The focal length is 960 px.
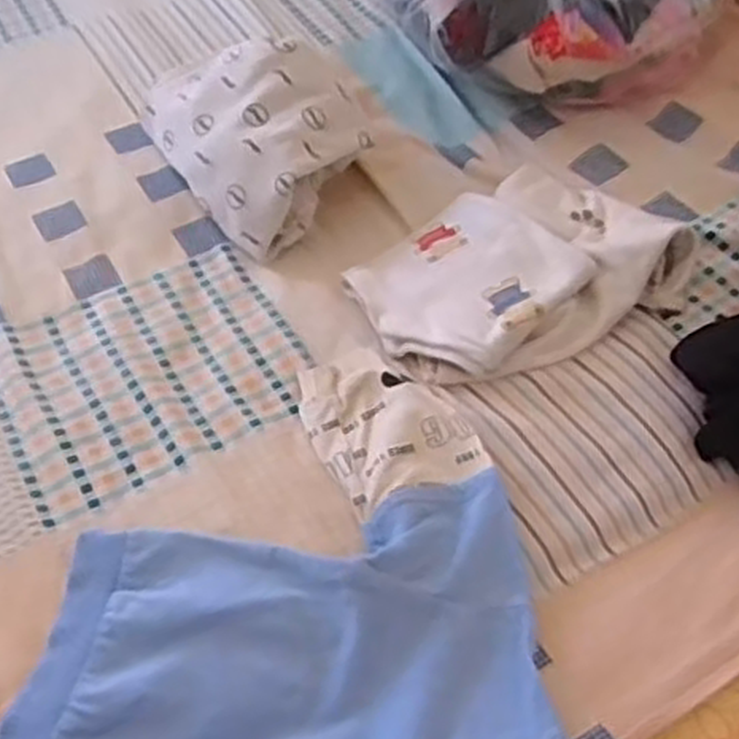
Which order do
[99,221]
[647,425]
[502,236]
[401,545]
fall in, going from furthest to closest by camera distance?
[99,221] → [502,236] → [647,425] → [401,545]

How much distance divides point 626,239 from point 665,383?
0.357 ft

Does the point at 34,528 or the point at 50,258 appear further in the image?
the point at 50,258

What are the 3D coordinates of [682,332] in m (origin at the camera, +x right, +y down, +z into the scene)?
(0.219, -0.026, 0.668)

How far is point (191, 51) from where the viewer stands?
92.7 centimetres

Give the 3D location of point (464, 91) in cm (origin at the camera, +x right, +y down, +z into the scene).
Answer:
(8.5, -24.8, 85.8)

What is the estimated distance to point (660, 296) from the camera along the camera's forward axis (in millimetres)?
678

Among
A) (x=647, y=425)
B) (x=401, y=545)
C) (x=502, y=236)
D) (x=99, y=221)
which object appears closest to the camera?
(x=401, y=545)

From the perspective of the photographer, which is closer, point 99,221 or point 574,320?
point 574,320

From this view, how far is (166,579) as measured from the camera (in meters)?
0.548

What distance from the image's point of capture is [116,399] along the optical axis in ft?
2.131

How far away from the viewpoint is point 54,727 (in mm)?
503

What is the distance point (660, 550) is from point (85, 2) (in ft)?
2.585

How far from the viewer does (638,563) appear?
57.8cm

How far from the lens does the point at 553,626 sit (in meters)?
0.555

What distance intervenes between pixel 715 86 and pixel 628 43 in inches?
5.20

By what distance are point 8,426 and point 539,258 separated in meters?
0.378

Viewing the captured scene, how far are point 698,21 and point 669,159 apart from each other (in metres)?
0.123

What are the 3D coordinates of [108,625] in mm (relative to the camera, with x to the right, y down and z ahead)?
(-144, 141, 533)

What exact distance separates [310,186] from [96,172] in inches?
7.62

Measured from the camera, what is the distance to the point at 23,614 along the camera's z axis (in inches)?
21.67

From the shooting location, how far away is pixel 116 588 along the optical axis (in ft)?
1.789

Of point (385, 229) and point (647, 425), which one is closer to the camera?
point (647, 425)
